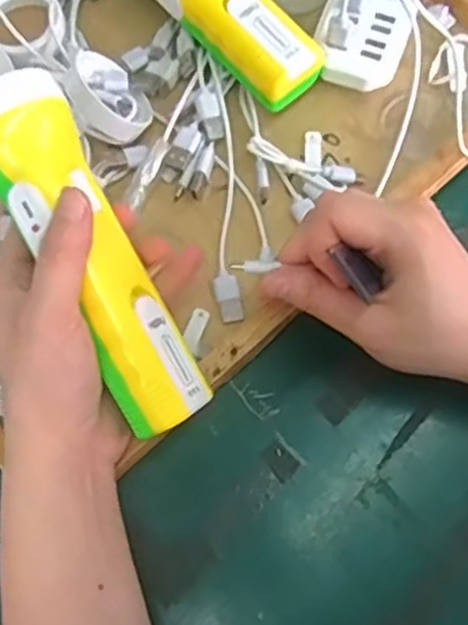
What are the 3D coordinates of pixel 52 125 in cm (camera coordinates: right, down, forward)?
(-8.0, -8.1, 32.1)

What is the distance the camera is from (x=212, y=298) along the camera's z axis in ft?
1.32

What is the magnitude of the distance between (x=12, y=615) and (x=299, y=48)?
327 mm

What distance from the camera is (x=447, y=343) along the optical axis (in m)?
0.34

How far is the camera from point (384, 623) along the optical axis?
351 millimetres

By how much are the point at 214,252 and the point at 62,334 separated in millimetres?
133

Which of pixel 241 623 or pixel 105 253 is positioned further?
pixel 241 623

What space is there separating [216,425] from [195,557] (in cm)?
7.1

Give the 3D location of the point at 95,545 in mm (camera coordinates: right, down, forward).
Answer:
(-62, 104, 307)

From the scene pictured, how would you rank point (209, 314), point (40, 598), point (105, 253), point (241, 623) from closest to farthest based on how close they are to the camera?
point (40, 598) → point (105, 253) → point (241, 623) → point (209, 314)

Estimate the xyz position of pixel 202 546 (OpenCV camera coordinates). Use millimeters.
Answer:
(-16, 123, 363)

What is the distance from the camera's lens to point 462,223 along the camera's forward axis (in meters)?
0.42

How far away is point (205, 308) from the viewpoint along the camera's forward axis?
0.40 metres

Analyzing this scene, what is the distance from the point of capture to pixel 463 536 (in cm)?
36.8

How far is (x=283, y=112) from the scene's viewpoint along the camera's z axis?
1.440ft

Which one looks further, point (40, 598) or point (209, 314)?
point (209, 314)

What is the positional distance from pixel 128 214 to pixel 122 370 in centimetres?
13.0

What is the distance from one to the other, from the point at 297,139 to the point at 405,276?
0.474ft

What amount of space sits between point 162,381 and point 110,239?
0.225 ft

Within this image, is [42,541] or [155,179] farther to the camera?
[155,179]

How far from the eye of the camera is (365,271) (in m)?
0.34

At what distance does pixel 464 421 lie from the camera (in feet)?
1.26

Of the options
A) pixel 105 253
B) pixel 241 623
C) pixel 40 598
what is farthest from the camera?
pixel 241 623
